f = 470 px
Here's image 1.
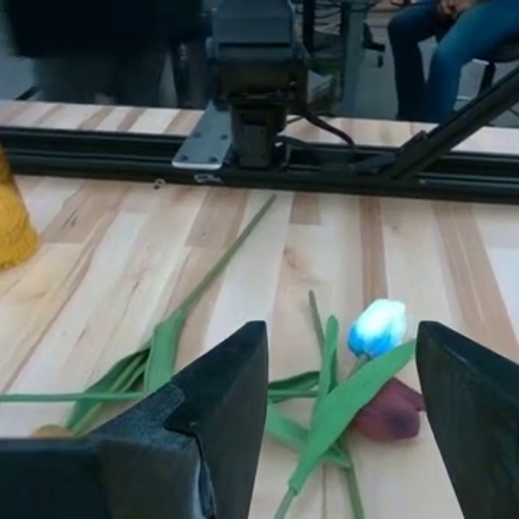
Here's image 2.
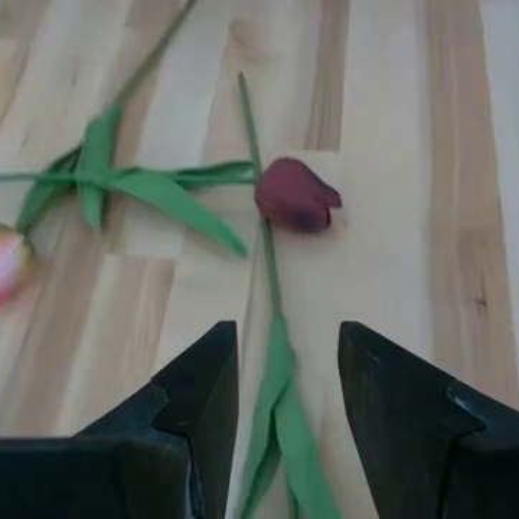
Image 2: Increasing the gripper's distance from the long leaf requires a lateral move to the right.
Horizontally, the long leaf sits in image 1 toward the right.
